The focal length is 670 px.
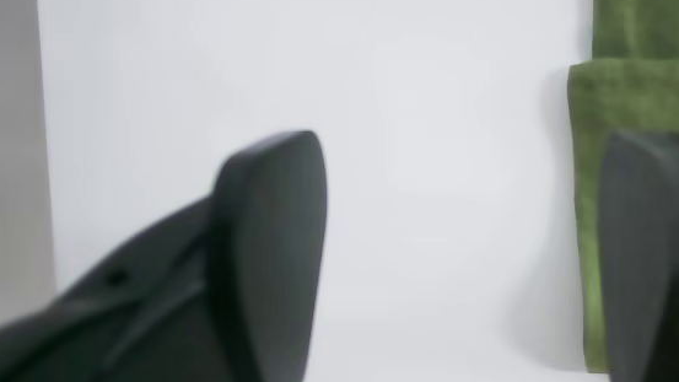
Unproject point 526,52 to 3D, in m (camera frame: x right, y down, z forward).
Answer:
(0.073, -0.054, 0.253)

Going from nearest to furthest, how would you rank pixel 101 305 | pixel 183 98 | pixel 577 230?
pixel 101 305, pixel 577 230, pixel 183 98

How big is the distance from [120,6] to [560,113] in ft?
0.735

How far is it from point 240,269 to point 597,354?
0.182m

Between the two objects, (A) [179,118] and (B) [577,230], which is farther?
(A) [179,118]

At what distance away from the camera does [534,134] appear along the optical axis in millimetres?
249

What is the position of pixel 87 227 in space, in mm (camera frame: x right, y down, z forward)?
(-118, 18, 354)

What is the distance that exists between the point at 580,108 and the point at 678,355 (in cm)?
17.8

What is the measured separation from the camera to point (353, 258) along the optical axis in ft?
0.932

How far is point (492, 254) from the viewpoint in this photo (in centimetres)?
25.4

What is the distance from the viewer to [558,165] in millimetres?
244

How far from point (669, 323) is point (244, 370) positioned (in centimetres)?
5.6

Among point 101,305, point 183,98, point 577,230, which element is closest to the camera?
point 101,305

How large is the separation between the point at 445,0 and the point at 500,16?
0.025m

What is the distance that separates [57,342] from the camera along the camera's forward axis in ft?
0.232

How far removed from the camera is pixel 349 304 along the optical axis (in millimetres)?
283

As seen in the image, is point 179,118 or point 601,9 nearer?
point 601,9

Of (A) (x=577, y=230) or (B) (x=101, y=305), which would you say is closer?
(B) (x=101, y=305)

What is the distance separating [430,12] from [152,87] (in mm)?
142

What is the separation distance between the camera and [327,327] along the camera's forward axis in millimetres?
288

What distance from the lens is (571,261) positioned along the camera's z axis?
238mm

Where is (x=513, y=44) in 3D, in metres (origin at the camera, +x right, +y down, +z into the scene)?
(0.069, -0.058, 0.256)

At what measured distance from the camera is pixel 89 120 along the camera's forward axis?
359 millimetres
